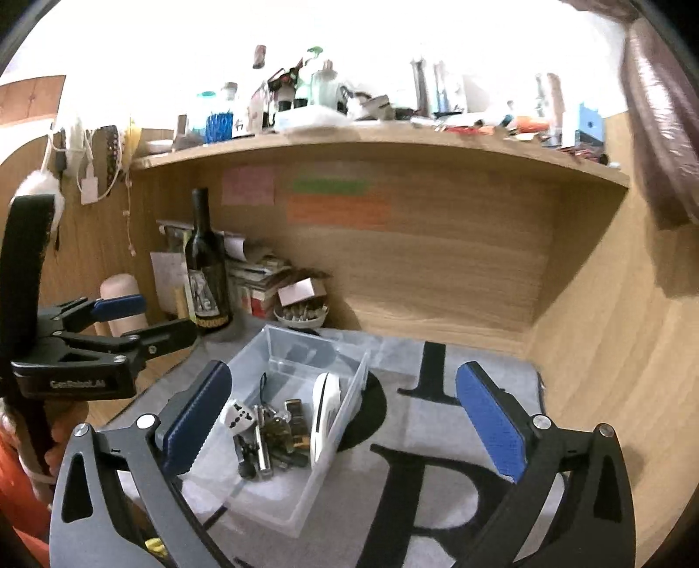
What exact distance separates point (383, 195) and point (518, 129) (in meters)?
0.281

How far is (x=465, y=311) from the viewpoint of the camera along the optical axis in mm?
484

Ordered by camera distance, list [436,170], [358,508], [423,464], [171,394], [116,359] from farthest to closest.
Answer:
1. [436,170]
2. [171,394]
3. [423,464]
4. [358,508]
5. [116,359]

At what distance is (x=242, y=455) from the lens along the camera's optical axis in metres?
0.240

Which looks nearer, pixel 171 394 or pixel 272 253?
pixel 171 394

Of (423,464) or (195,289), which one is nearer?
(423,464)

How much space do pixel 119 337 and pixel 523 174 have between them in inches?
19.86

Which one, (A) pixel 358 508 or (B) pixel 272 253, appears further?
(B) pixel 272 253

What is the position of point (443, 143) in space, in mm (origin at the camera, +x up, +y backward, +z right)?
(139, -217, 97)

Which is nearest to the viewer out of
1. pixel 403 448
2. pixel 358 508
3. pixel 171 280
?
pixel 358 508

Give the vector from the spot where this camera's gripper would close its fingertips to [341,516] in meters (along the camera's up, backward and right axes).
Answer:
(-0.191, -0.068, -0.001)

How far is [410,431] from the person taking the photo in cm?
30.8

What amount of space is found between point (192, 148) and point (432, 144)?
0.319 m

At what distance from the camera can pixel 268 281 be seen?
19.25 inches

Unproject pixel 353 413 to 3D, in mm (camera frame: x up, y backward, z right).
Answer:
(-170, -338, 15)

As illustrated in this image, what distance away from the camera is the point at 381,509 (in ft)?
0.671

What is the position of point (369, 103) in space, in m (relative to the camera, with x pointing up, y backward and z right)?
(0.176, -0.211, 0.026)

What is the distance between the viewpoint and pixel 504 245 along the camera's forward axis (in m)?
0.417

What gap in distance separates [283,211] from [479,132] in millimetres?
416

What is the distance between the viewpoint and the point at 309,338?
379 millimetres

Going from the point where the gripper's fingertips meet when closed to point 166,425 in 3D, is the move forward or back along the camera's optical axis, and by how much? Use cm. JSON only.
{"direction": "back", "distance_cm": 6.7}

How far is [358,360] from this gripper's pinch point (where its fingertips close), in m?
0.245

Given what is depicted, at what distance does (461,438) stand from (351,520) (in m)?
0.179

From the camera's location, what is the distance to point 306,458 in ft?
0.851

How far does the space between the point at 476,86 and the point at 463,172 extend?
0.183m

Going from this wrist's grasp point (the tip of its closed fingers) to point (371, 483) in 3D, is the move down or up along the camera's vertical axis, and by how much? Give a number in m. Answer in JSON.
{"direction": "down", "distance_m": 0.177}

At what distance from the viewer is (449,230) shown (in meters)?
0.445
